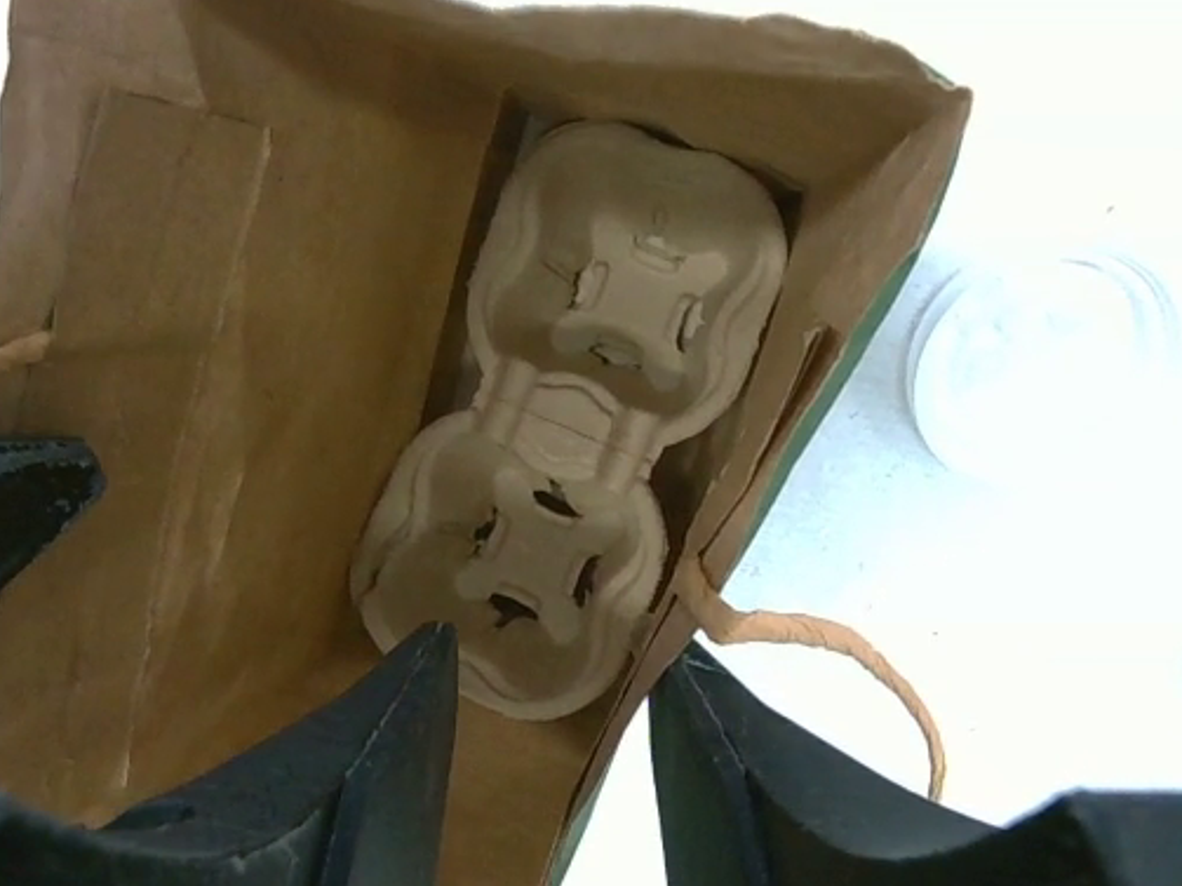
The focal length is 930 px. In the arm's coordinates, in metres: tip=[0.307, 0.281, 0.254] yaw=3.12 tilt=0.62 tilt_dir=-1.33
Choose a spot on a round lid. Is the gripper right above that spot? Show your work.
Round lid: at (1044, 358)
Spot straight below the gripper: (665, 415)
Offset right in the picture ≈ 0.140 m
Offset up in the picture ≈ 0.029 m
Picture right, in the arm's axes = (cos(yaw), sin(yaw)) = (cos(3.12), sin(3.12)) = (-1.000, 0.022)
Picture up, in the arm's axes = (-sin(yaw), cos(yaw)) = (-0.022, -1.000)
Move = offset right · picture right + offset up · picture up = 0.140 · (-1.000, 0.022) + 0.029 · (-0.022, -1.000) = (-0.141, -0.026) m
New position = tip + move = (0.307, 0.281) + (-0.141, -0.026) = (0.166, 0.255) m
Length of the move = √((-0.141)² + (-0.026)²) = 0.143 m
Lined up (within 0.02 m)? 0.143 ≥ 0.02, so no
